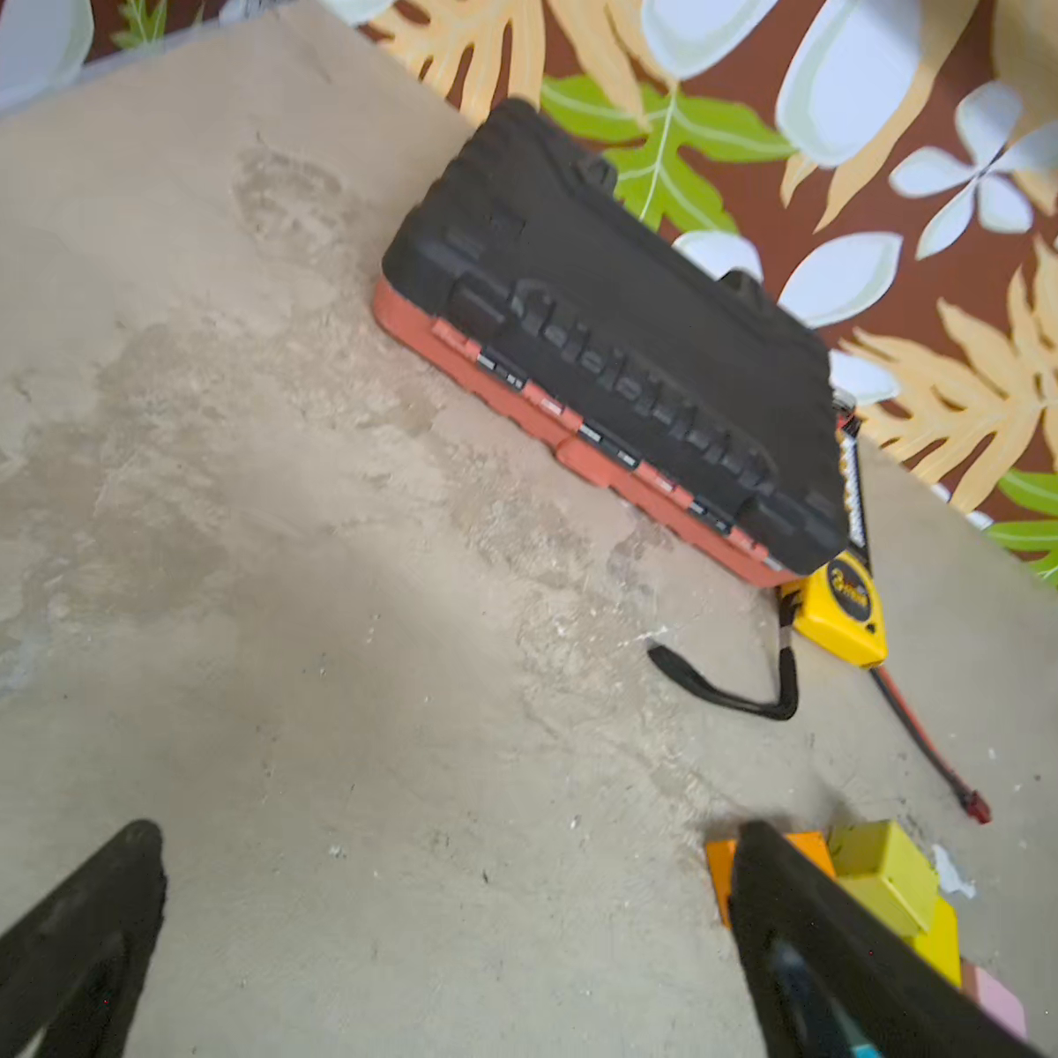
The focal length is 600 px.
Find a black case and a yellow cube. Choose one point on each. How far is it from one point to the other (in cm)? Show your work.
Black case: at (689, 372), depth ≈ 30.1 cm
Yellow cube: at (883, 868), depth ≈ 24.6 cm
Offset in the image plane ≈ 21.3 cm
Depth offset = 30.1 − 24.6 = 5.5 cm
Straight-line distance = √(offset in the image plane² + depth offset²) = √(21.3² + 5.5²) = 22.0 cm
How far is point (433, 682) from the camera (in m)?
0.23
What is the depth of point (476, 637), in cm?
24.4
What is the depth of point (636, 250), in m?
0.34
